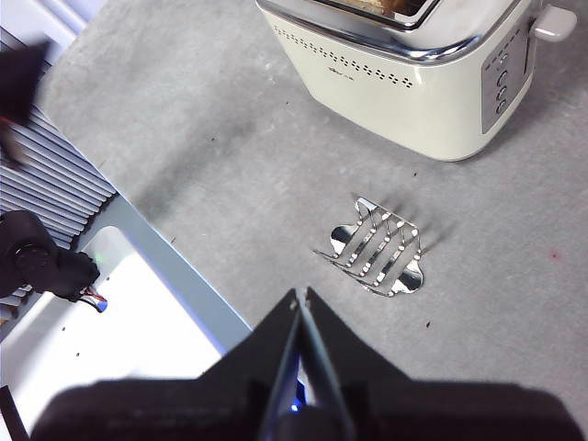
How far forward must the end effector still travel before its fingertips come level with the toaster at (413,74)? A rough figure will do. Approx. 23 centimetres.
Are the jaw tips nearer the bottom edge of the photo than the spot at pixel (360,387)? No.
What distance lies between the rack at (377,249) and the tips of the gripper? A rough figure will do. Approx. 34 centimetres.
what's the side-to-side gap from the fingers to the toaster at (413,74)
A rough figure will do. Right by 9 centimetres.
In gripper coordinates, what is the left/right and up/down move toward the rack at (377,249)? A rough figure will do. Right by 8 centimetres / down by 12 centimetres.
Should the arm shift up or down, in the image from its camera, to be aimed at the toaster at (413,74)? Up.
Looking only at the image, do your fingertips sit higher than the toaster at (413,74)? No.
